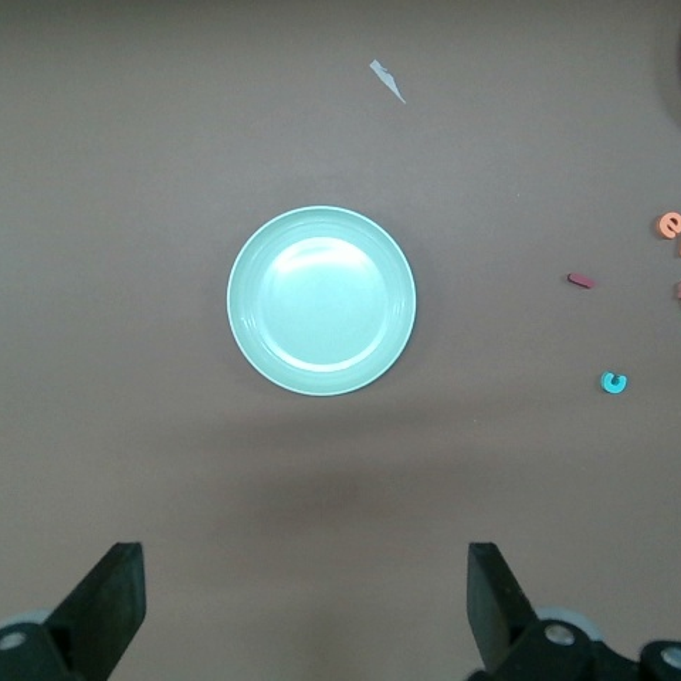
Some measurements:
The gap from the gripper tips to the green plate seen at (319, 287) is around 44.6 centimetres.
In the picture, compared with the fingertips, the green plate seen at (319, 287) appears higher.
